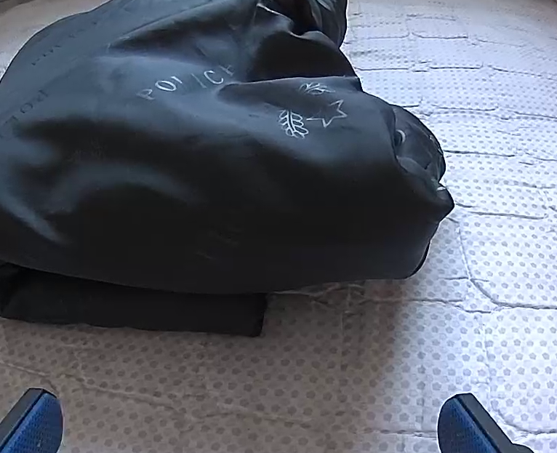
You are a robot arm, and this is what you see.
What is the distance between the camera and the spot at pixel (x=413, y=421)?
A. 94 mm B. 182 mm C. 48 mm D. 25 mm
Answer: B
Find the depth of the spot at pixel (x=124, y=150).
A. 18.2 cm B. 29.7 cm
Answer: A
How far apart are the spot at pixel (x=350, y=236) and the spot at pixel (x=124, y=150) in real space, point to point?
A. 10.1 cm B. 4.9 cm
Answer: A
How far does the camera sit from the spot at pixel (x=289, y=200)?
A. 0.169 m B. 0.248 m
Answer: A
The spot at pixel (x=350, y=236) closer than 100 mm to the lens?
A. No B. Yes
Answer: A
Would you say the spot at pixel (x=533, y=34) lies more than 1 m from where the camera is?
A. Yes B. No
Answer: B
